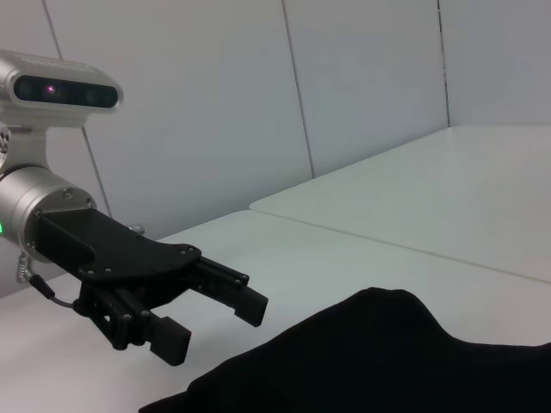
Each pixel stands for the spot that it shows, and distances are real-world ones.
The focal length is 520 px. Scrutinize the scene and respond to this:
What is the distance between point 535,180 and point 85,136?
662 millimetres

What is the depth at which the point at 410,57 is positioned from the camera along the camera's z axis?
1.10m

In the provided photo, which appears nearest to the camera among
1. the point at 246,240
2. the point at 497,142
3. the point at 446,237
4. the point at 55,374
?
the point at 55,374

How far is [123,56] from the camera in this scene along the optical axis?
31.74 inches

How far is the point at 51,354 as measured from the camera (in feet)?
1.74

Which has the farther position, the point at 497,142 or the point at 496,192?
the point at 497,142

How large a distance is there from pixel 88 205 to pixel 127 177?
441mm

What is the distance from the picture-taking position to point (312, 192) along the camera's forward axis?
0.91 metres

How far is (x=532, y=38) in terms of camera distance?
0.98 metres

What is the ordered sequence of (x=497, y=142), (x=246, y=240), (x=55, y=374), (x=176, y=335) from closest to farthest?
1. (x=176, y=335)
2. (x=55, y=374)
3. (x=246, y=240)
4. (x=497, y=142)

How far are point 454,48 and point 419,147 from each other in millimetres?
233

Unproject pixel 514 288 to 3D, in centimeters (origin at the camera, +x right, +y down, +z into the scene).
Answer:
(21.0, 7.3, 47.3)

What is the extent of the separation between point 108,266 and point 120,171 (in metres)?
0.53

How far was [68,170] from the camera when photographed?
0.80m

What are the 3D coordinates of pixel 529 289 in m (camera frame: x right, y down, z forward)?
(0.220, 0.072, 0.466)

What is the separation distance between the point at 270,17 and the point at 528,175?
499mm

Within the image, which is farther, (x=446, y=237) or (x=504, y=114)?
(x=504, y=114)

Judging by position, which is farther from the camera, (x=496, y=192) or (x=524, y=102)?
(x=524, y=102)

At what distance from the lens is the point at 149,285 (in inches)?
13.73

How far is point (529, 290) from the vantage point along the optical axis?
46.4cm

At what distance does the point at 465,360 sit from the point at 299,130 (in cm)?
67.2

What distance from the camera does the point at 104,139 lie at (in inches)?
32.17

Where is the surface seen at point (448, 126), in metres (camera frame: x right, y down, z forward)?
(0.379, -0.186, 1.188)
